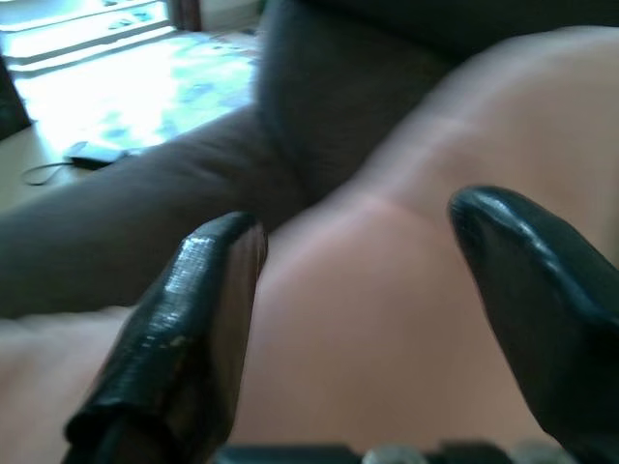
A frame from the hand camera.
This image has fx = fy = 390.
How far away does pixel 29,119 sit from the point where this was shot?
[1] 36.6 inches
[2] 24.3 inches
[3] 55.2 inches
[4] 16.1 inches
1

camera to pixel 196,273 distance pls
[1] 5.6 inches
[2] 2.6 inches
2

Please report the distance between the lens and pixel 541,235.
[1] 1.3 inches
[2] 2.7 inches
[3] 5.6 inches
2

How far off is pixel 503,246 from whoever took this picture?
[1] 1.8 inches
[2] 3.0 inches
[3] 5.0 inches
[4] 8.2 inches
2

what depth is pixel 510,202 at
[1] 1.7 inches
[2] 0.9 inches
[3] 3.2 inches
3

What's the depth of pixel 551,219 in this frame?
[1] 2.9 inches
[2] 5.8 inches
1

In this picture, how far from the camera is pixel 239,225?
[1] 2.2 inches
[2] 3.3 inches
[3] 1.5 inches
[4] 5.0 inches
2

Could you tell me how far apart pixel 551,219 and pixel 239,225 really are?
[1] 4.6 inches
[2] 2.4 inches
2

